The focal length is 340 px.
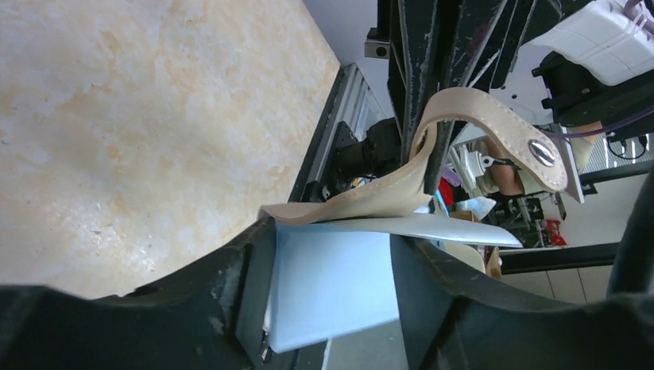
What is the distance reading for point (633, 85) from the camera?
35.8cm

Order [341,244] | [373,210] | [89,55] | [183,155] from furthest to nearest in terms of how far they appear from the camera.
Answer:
[183,155] → [89,55] → [341,244] → [373,210]

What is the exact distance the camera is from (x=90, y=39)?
1.024 feet

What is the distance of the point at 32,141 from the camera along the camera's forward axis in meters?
0.259

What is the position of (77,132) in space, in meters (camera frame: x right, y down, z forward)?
(-0.208, -0.044, 0.285)

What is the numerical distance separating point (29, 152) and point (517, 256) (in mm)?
4858

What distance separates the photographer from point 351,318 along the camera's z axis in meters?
0.148

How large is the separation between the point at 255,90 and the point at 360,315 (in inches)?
16.21

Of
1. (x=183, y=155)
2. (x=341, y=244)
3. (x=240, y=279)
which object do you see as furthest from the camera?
(x=183, y=155)

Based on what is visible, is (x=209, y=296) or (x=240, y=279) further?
(x=240, y=279)

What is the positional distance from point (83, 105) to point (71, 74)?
2.8cm

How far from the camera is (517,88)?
1.476ft

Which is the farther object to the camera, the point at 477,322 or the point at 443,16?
the point at 443,16

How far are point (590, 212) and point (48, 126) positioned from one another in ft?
18.413

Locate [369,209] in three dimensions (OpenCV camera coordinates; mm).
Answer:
(15, 9, 124)

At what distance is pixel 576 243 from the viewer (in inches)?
175.55

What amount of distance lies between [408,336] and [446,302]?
0.144ft

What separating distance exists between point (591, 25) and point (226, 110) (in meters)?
0.383

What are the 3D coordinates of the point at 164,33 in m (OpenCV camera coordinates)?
(-0.182, -0.169, 0.382)

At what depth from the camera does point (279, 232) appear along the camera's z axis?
0.142 metres

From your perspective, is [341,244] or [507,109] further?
[341,244]

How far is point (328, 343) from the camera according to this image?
489 millimetres

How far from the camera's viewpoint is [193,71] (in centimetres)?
40.5
